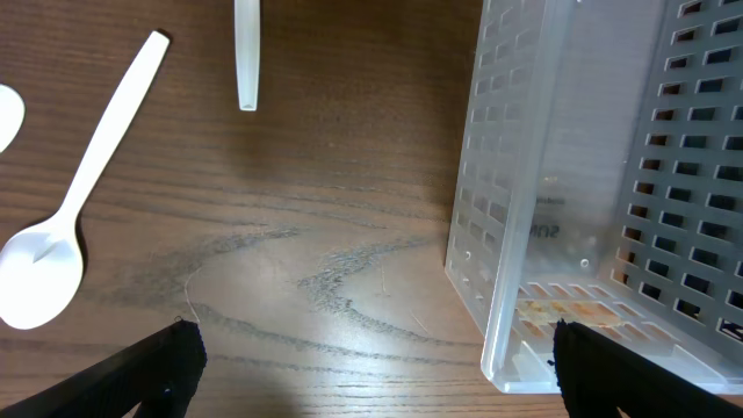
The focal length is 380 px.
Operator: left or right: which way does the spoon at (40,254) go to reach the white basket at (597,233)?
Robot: right
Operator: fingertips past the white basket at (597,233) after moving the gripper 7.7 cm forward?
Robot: no
